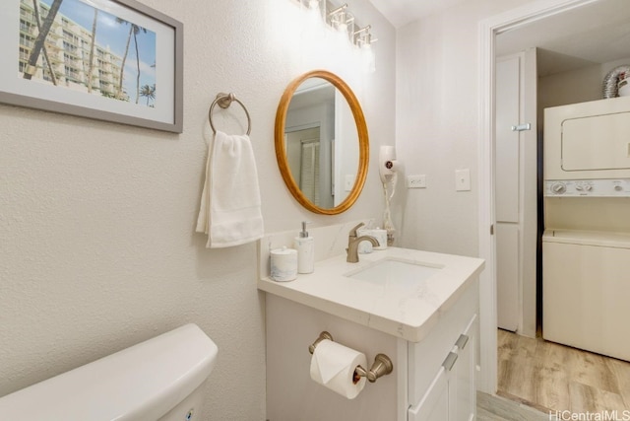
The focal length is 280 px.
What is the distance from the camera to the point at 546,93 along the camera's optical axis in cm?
270

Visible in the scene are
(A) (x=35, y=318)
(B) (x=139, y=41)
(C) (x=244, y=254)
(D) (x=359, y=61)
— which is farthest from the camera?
(D) (x=359, y=61)

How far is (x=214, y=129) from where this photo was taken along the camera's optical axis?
2.71 ft

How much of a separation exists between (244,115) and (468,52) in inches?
53.7

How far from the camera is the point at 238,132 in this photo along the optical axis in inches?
35.9

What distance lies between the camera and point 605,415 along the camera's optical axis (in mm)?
1375

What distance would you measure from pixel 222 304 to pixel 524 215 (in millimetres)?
2326

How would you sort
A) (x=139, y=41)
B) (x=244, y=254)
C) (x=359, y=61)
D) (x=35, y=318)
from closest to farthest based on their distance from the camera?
(x=35, y=318), (x=139, y=41), (x=244, y=254), (x=359, y=61)

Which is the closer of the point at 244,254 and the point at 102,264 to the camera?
the point at 102,264

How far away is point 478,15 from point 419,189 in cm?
99

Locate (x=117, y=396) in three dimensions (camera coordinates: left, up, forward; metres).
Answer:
(0.34, -0.32, 0.48)

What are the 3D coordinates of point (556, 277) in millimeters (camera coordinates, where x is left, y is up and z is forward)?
(-1774, -491, 2025)

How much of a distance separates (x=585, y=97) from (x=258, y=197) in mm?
3265

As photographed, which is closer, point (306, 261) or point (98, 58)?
point (98, 58)

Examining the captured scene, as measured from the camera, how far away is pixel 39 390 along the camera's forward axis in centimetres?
49

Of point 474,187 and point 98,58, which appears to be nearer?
point 98,58

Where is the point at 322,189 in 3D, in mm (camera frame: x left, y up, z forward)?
(-33, 92, 1228)

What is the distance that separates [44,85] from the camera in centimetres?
56

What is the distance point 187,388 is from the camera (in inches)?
21.6

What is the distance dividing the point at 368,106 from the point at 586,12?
5.22ft

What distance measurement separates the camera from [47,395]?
1.56 ft

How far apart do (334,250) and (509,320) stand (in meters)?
1.93

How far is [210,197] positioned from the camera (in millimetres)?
779
